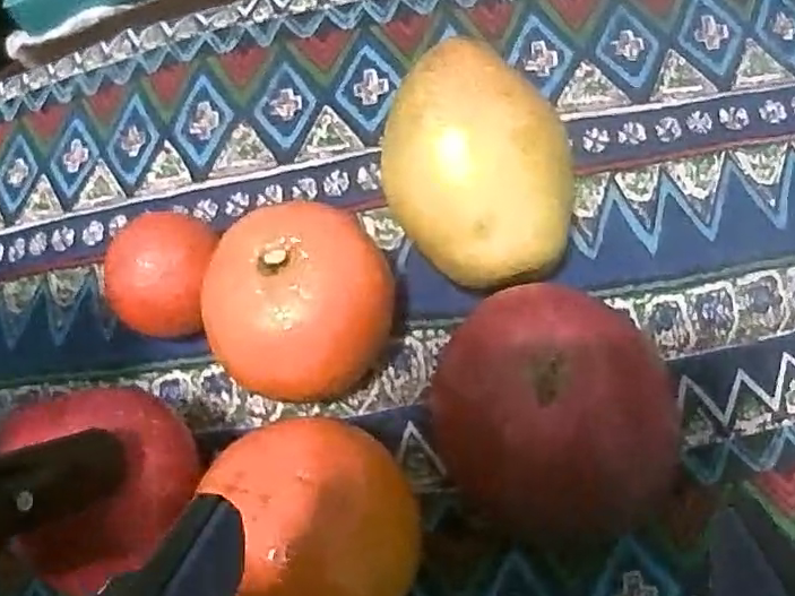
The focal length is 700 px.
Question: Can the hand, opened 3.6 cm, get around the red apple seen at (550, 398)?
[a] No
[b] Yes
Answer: a

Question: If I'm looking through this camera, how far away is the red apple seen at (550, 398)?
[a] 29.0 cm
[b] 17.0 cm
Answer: b

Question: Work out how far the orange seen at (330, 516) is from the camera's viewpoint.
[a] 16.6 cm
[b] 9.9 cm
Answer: a

